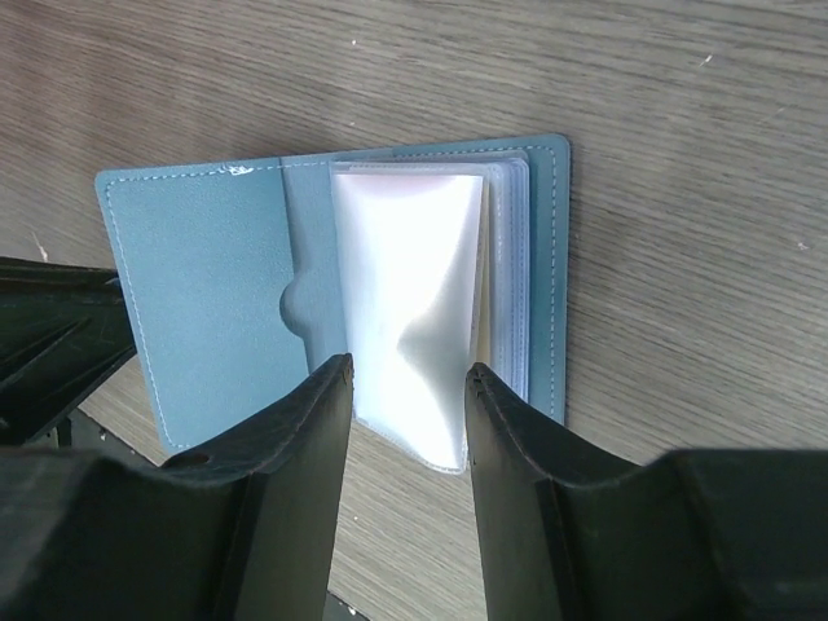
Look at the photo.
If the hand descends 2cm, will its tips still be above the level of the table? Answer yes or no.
Yes
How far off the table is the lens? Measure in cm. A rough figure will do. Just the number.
16
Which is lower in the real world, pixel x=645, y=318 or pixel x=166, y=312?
pixel x=645, y=318
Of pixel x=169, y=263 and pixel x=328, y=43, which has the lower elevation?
pixel x=328, y=43
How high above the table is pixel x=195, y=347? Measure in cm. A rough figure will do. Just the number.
5
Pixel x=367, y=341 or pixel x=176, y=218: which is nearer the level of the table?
pixel x=367, y=341
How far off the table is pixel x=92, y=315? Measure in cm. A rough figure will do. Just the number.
6
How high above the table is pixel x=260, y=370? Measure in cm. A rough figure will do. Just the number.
3
